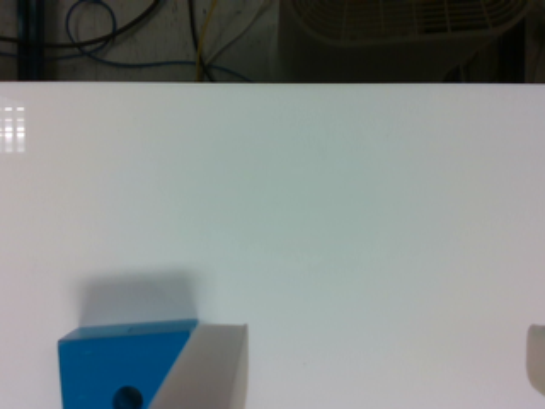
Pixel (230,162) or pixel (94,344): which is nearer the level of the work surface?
Pixel (230,162)
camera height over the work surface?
306 mm
